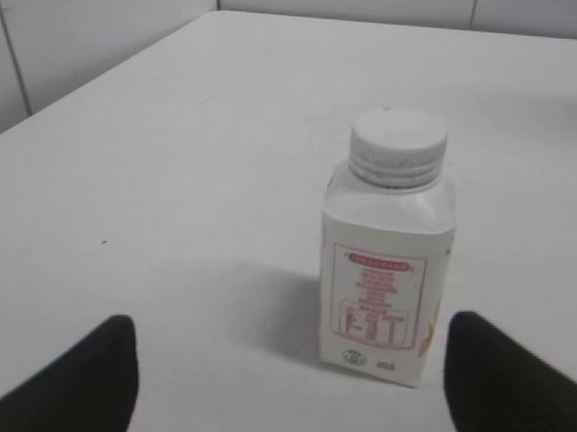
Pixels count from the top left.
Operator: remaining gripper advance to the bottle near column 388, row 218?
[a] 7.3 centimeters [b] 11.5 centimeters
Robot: [a] 7.3 centimeters
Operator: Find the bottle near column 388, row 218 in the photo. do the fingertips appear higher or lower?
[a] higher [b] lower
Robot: [b] lower
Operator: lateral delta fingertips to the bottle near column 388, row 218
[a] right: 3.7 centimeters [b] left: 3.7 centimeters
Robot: [a] right: 3.7 centimeters
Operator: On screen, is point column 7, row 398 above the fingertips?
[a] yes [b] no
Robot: [b] no
